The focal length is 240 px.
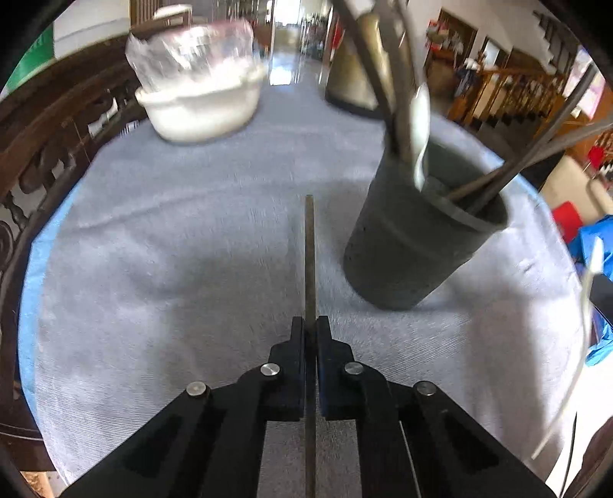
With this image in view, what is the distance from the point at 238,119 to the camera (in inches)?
9.31

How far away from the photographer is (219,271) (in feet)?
0.53

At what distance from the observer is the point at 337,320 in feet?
0.50

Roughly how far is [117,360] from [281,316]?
0.13 metres

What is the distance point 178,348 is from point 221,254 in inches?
2.98

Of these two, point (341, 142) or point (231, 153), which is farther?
point (341, 142)

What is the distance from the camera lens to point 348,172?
24.0 cm

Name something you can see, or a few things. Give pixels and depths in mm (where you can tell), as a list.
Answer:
- dark grey utensil holder [421, 245]: 98 mm
- dark metal chopstick [309, 245]

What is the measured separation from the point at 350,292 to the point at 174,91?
0.26 meters

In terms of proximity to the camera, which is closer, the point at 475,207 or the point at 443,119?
the point at 475,207

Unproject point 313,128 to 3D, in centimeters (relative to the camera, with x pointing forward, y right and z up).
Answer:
(28.9, 1.0, 18.5)

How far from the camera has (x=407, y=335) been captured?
0.15m

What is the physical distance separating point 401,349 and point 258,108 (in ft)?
1.25

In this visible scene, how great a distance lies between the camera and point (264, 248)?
175mm

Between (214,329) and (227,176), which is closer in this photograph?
(214,329)

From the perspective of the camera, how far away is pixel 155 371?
4.61 inches

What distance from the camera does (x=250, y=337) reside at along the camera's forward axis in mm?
140

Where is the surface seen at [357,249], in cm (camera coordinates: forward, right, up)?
(14.9, 3.3, 0.8)
